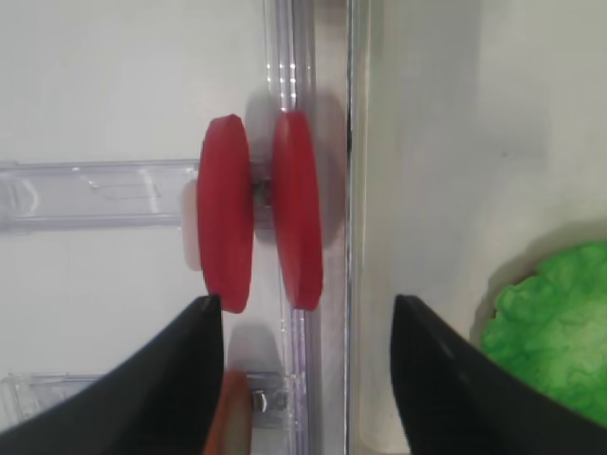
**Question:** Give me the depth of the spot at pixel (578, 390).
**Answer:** ~9.8 inches.

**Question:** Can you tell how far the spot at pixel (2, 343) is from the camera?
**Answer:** ~10.6 inches.

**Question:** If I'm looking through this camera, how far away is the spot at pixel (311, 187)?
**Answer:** ~6.2 inches.

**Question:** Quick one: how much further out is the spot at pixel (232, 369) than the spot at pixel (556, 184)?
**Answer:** ~1.6 inches.

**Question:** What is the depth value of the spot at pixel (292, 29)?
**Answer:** ~8.4 inches.

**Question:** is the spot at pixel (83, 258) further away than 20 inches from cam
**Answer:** Nope.

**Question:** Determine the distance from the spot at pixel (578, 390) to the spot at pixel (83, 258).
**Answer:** ~10.8 inches.

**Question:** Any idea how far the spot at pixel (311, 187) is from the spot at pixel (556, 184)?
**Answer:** ~5.7 inches.

